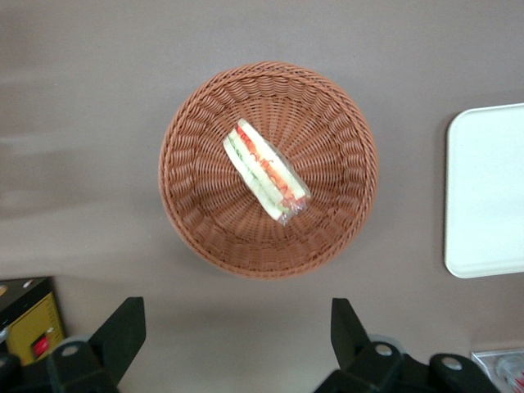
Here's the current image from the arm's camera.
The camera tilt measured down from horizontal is 77 deg.
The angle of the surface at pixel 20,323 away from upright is 3 deg.
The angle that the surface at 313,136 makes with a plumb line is 78 deg.
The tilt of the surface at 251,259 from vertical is 31 deg.
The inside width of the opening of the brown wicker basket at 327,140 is 27.3 cm.
